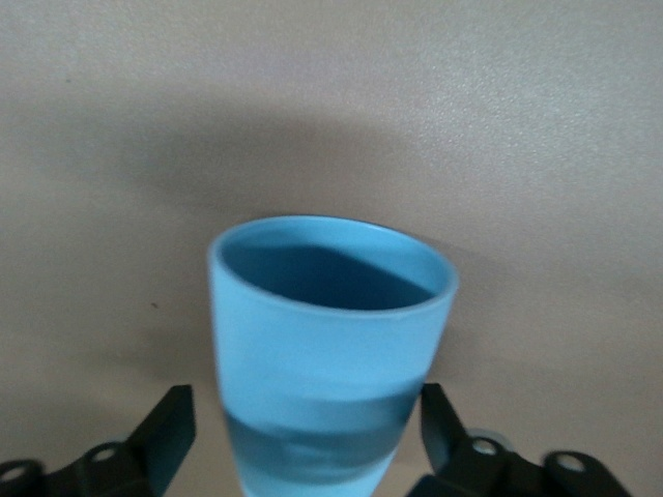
(1) How far off is the spot at <332, 340> from the cup at <326, 331>?
Solution: 0.003 m
(2) between the spot at <148, 161> and the cup at <326, 331> which is further from camera
A: the spot at <148, 161> B: the cup at <326, 331>
Solution: A: the spot at <148, 161>
(3) Where along the depth axis is the spot at <339, 420>, counting from the camera?
A: 0.255 m B: 0.528 m C: 0.060 m D: 0.123 m
Solution: D: 0.123 m
(4) How far from the camera would you say the spot at <382, 462> is?
A: 0.143 m B: 0.075 m
Solution: A: 0.143 m
(5) Find the distance between the spot at <171, 445> and the spot at <339, 420>.
A: 0.107 m B: 0.056 m
Solution: B: 0.056 m
(6) Ranking the spot at <420, 305> and the spot at <222, 34> by distance from the camera, which comes out farther?
A: the spot at <222, 34> B: the spot at <420, 305>
Solution: A: the spot at <222, 34>
